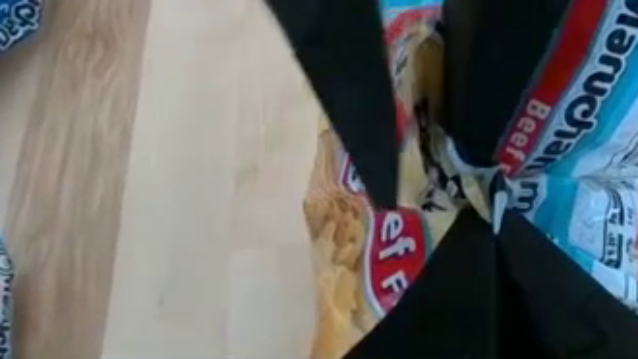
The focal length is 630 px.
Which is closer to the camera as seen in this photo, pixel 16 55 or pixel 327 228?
pixel 327 228

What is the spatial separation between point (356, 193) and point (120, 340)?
138 millimetres

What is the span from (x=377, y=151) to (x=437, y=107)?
0.045 ft

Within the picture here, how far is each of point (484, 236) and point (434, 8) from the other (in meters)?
0.040

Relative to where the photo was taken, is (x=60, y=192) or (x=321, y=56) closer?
(x=321, y=56)

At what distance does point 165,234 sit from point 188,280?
21 mm

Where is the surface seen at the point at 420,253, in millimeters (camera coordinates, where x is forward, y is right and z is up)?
(111, 18, -13)

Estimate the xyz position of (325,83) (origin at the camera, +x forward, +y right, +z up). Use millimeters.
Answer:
(84, 1, 13)

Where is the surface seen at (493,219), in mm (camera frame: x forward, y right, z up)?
(98, 28, -6)

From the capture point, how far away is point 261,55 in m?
0.265

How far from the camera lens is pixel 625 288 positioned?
112 mm

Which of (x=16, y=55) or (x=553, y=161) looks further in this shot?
(x=16, y=55)

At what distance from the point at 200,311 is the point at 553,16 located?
0.180 m

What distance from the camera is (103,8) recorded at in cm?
29.3

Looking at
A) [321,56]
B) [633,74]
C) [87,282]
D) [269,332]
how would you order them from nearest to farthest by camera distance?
[321,56] → [633,74] → [269,332] → [87,282]

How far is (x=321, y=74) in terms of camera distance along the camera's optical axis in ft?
0.271

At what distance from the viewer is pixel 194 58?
27.2 cm

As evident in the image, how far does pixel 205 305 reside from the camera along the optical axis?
22.9 centimetres

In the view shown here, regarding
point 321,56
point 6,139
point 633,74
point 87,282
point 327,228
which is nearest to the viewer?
point 321,56

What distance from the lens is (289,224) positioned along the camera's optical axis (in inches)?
9.20

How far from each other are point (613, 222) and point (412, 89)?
0.163 feet

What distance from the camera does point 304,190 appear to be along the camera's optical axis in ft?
0.777

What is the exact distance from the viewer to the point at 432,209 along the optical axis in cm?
10.7
